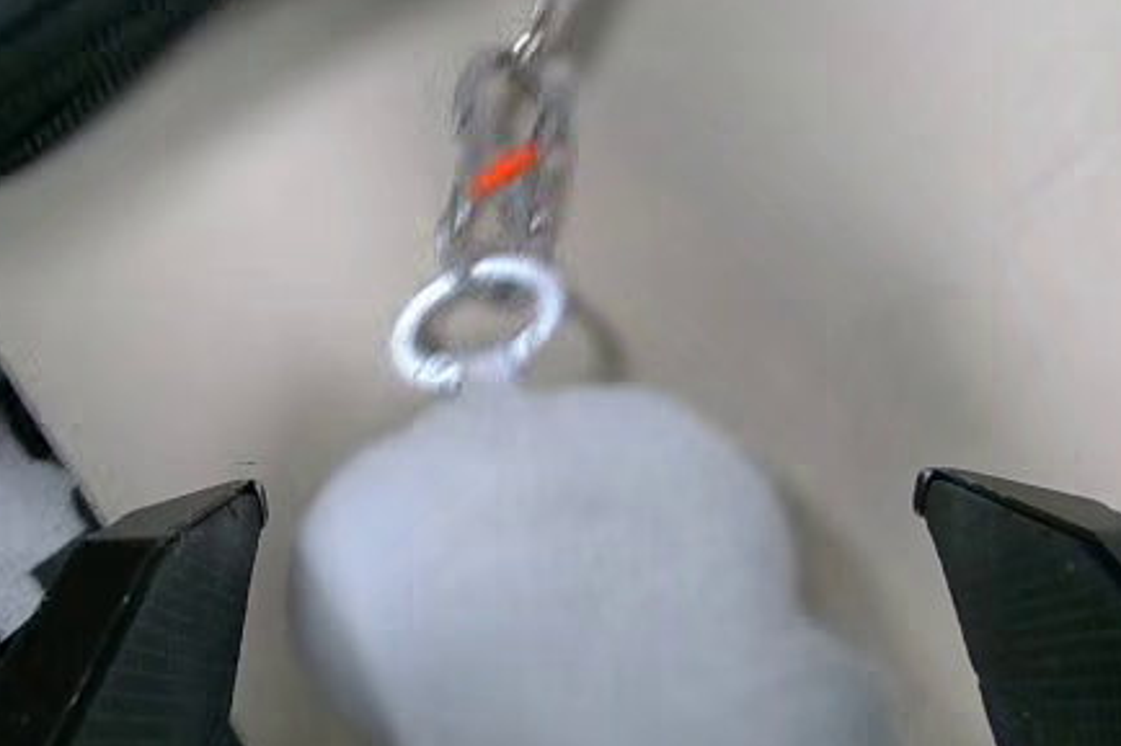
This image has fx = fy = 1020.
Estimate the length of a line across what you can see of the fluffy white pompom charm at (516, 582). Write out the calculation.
Actual size: about 4.9 cm
Edge pixels: (319, 678), (755, 468)
Size in pixels = sqrt((755 - 319)^2 + (678 - 468)^2) = 484 px
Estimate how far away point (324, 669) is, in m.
0.100
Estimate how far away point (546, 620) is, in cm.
9.1
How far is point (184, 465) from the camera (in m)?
0.135
